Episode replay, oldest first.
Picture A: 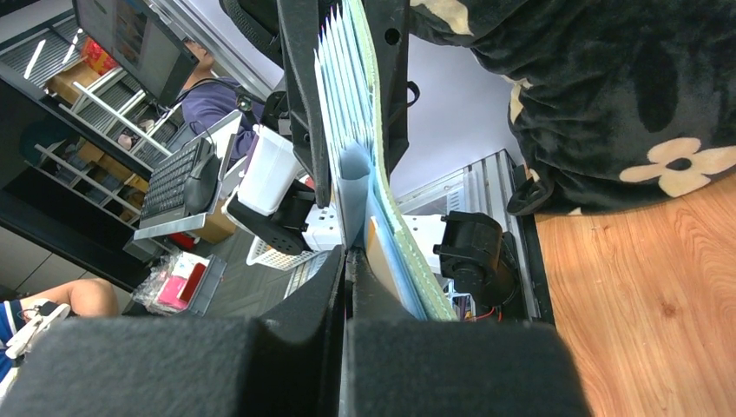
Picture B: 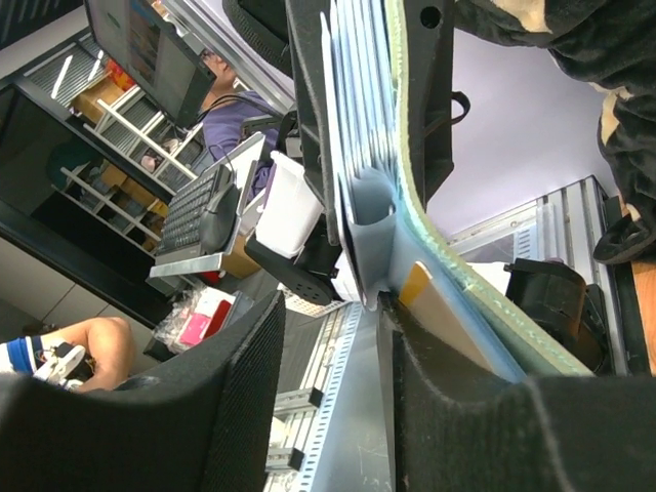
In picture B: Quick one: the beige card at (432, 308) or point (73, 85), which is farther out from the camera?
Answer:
point (73, 85)
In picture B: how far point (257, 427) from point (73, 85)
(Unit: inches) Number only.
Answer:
189.9
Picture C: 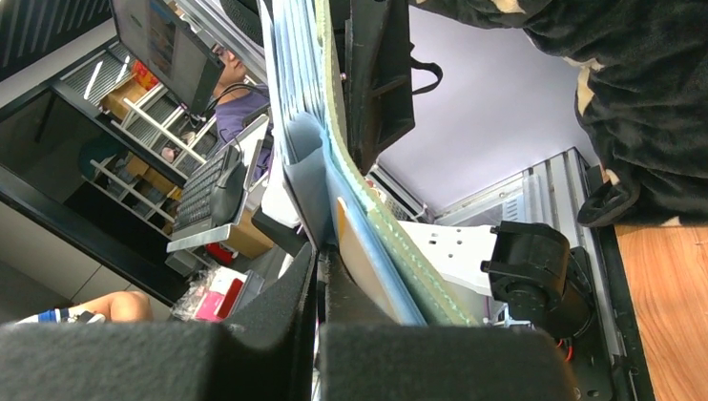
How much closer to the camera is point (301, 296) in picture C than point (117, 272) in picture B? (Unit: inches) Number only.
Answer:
161.1
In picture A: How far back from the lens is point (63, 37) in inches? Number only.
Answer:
145.4
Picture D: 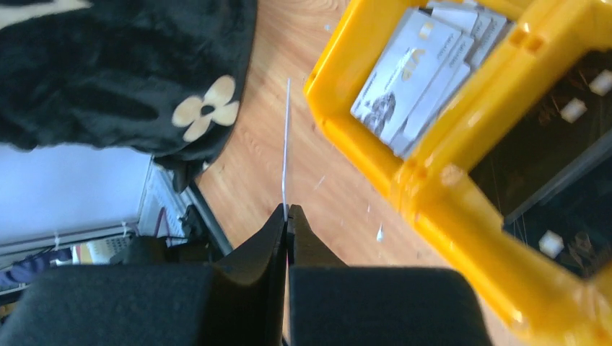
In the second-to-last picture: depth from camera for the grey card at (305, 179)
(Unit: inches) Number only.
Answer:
4.6
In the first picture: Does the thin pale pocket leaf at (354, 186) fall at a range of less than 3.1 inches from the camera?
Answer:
No.
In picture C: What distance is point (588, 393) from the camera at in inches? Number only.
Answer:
16.5
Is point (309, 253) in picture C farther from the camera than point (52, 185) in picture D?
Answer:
No.
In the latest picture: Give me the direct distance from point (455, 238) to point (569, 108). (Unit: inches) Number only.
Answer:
4.2
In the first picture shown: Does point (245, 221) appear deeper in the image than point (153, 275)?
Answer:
No.
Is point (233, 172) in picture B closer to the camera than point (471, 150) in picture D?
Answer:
No.
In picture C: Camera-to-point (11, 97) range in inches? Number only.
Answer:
135.2
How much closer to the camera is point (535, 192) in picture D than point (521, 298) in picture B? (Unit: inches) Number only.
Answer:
8.7
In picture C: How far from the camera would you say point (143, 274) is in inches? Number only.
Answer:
153.5
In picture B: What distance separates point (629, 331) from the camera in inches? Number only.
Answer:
18.3
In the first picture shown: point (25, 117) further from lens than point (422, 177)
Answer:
Yes.
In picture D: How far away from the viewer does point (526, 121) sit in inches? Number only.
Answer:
8.3
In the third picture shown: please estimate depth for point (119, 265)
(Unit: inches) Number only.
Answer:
146.4
